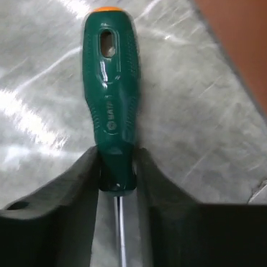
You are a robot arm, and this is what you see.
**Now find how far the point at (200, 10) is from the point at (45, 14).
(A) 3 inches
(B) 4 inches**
A

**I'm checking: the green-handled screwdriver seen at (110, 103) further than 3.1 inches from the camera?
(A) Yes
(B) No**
A

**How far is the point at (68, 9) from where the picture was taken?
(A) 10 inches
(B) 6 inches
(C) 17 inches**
B

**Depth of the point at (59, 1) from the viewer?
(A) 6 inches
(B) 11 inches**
A

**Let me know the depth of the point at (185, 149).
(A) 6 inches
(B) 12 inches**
A

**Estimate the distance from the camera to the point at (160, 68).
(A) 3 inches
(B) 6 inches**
B

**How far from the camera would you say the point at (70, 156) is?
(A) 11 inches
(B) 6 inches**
B

